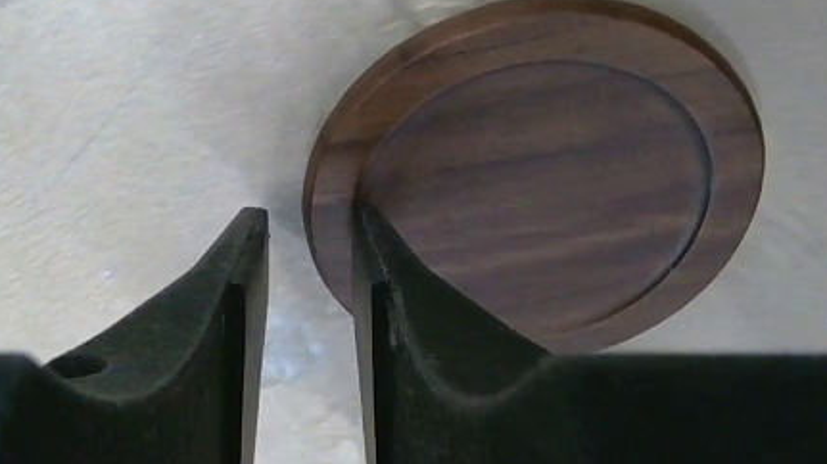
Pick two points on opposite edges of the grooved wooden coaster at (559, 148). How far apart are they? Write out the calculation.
Physical size ~ 8.5 cm
Edge pixels: (326, 121), (752, 211)
Apparent size = sqrt((752 - 326)**2 + (211 - 121)**2) = 435 px
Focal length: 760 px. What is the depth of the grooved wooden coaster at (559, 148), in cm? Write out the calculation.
Distance from the camera = focal length * physical size / apparent size = 760 * 8.5 / 435 = 14.9 cm
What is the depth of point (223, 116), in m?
0.146
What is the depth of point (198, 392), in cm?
6.7
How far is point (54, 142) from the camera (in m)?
0.150
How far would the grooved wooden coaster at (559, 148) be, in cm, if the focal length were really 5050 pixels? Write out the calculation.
Distance from the camera = focal length * physical size / apparent size = 5050 * 8.5 / 435 = 98.7 cm
